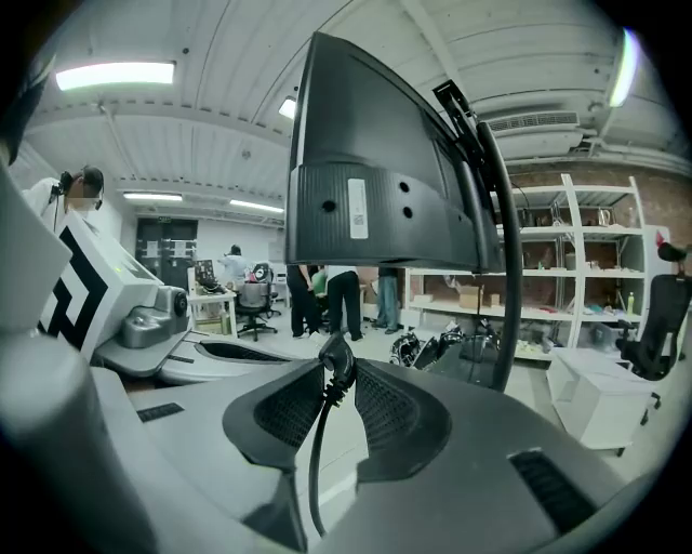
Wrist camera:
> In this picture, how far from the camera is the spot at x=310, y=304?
Estimated at 231.6 cm.
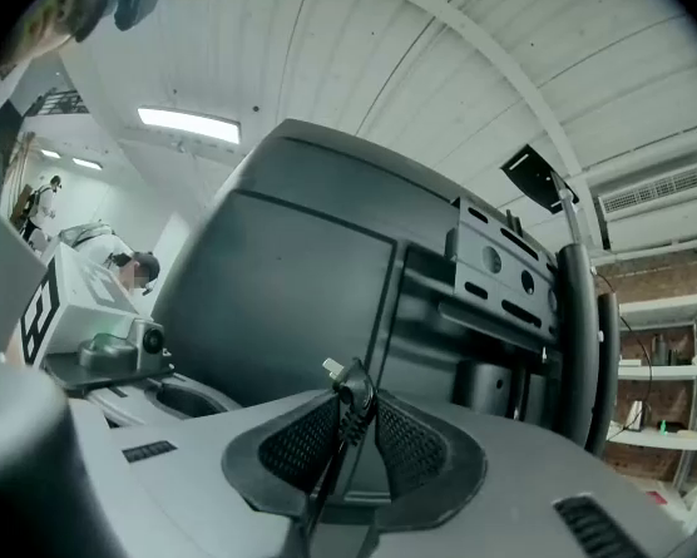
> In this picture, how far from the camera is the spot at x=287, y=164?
Estimated at 27.6 cm.
